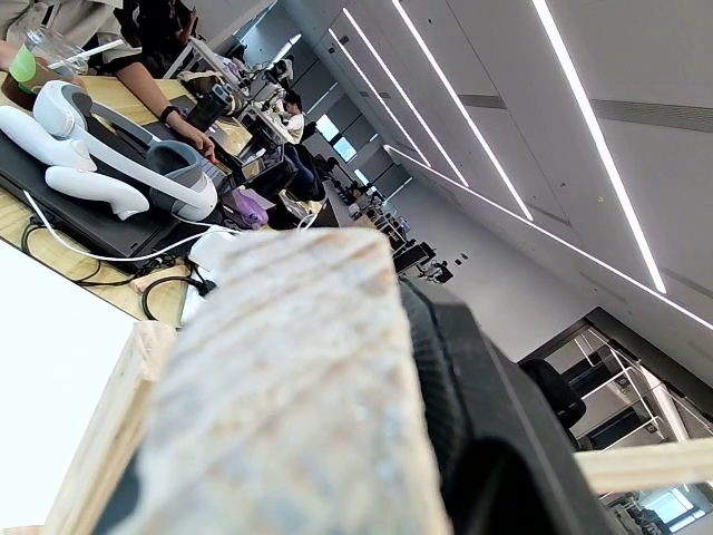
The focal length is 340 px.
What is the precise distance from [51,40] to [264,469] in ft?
2.70

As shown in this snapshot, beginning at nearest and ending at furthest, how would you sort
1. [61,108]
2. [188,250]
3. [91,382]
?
[91,382]
[61,108]
[188,250]

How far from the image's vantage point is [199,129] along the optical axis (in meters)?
1.17

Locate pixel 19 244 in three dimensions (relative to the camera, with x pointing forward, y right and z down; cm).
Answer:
(39.6, -39.4, -3.6)

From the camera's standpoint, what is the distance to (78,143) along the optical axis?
1.597 ft

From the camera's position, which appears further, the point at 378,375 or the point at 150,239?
the point at 150,239

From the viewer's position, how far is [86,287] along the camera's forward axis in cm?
43.5

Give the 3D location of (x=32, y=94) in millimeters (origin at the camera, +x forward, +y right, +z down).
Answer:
(565, -548, -310)

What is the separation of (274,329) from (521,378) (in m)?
0.05

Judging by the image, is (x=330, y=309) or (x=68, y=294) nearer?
(x=330, y=309)

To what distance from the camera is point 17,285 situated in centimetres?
35.6

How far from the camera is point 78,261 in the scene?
17.71 inches

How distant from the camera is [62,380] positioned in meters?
0.33

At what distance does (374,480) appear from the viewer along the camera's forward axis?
53 millimetres

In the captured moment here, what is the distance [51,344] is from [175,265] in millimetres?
268

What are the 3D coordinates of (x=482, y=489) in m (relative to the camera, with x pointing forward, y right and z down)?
(0.052, 0.020, 0.033)

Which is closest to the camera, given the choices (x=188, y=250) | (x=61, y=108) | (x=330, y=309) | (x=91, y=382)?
(x=330, y=309)

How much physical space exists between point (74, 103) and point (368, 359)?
0.67m

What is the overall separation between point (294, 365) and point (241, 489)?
0.80 inches

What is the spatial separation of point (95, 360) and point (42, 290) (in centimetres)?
10.0

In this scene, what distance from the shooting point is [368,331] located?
68 millimetres

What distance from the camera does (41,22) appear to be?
2.368 ft
